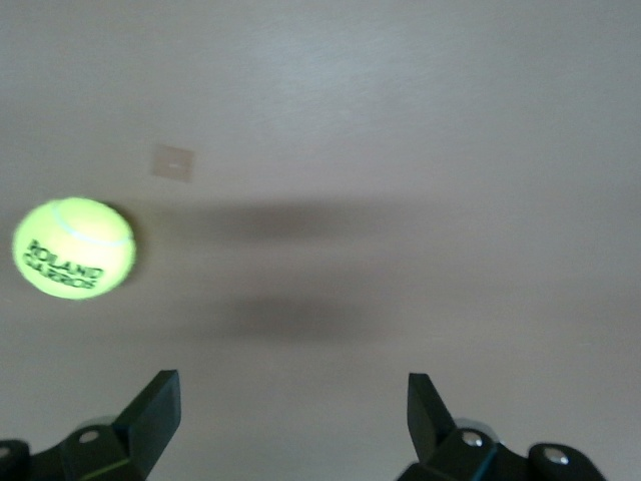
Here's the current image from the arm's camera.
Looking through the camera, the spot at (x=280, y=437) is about 340 millimetres away.
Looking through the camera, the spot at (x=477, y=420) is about 341 millimetres away.
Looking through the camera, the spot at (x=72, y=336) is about 312 millimetres away.
